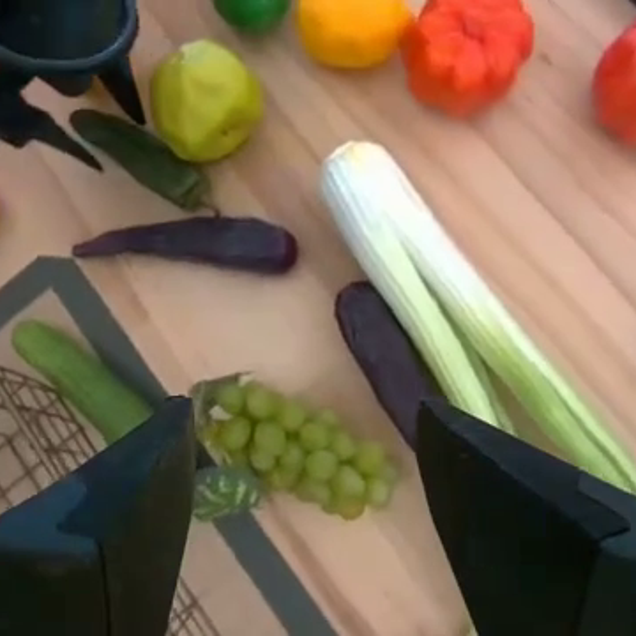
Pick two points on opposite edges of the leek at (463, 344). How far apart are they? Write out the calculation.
Actual size ≈ 5.4 cm
Opposite edges: (435, 367), (506, 311)
Size in the image = √((506 - 435)² + (367 - 311)²) = 90 px
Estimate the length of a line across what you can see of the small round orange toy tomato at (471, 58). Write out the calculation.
Actual size ≈ 7.4 cm
Opposite edges: (403, 58), (527, 58)
Size in the image = 527 - 403 = 124 px
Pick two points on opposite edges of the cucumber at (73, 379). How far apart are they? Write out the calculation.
Actual size ≈ 3.4 cm
Opposite edges: (60, 393), (96, 357)
Size in the image = √((96 - 60)² + (393 - 357)²) = 51 px
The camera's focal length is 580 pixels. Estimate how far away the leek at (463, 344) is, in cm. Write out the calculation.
Depth = focal length × actual size / size in the image = 580 × 5.4 / 90 = 34.8 cm
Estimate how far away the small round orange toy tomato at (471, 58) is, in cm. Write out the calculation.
Depth = focal length × actual size / size in the image = 580 × 7.4 / 124 = 34.6 cm
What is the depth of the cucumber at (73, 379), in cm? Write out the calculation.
Depth = focal length × actual size / size in the image = 580 × 3.4 / 51 = 38.7 cm
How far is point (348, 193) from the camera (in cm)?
35.1
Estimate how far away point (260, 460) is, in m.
0.334
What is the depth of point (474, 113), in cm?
38.8
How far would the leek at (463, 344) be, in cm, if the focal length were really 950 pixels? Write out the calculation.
Depth = focal length × actual size / size in the image = 950 × 5.4 / 90 = 57.0 cm
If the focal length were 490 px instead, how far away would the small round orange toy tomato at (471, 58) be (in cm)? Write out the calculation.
Depth = focal length × actual size / size in the image = 490 × 7.4 / 124 = 29.2 cm
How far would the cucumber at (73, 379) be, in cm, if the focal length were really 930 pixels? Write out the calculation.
Depth = focal length × actual size / size in the image = 930 × 3.4 / 51 = 62.0 cm
